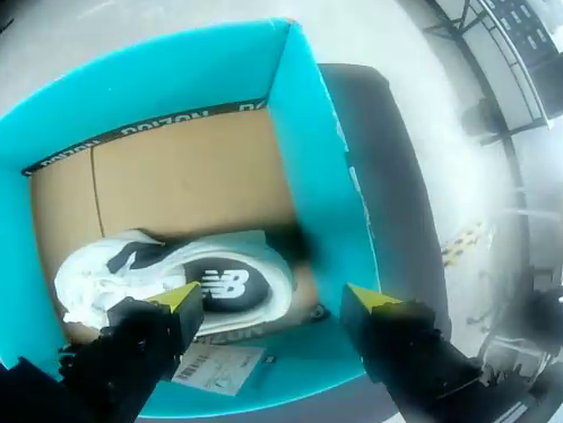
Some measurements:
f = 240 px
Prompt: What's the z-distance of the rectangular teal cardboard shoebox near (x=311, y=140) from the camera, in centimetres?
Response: 19.5cm

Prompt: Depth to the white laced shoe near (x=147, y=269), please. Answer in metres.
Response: 0.178m

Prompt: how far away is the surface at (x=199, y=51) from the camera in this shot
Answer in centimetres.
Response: 15.3cm

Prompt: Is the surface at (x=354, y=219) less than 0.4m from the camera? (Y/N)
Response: Y

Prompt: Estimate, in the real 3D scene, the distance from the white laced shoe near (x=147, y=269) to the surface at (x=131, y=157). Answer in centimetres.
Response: 16.0cm

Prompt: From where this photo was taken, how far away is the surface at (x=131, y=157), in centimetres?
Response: 25.5cm

